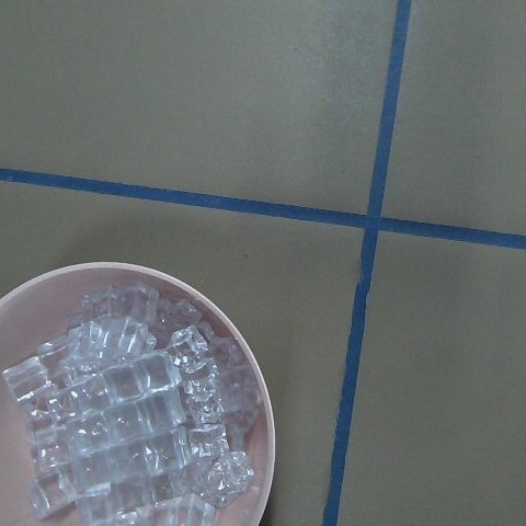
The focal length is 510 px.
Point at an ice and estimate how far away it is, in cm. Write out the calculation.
Position in the image: (26, 377)
Edges: (18, 363), (33, 391)
Span in pixels = √((33 − 18)² + (391 − 363)²) = 32 px
True span ≈ 2.2 cm
Distance = focal length × true span ÷ span in pixels = 510 × 2.2 ÷ 32 = 35.1 cm
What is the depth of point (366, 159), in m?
0.38
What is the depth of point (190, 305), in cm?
33.3
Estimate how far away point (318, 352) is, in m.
0.37
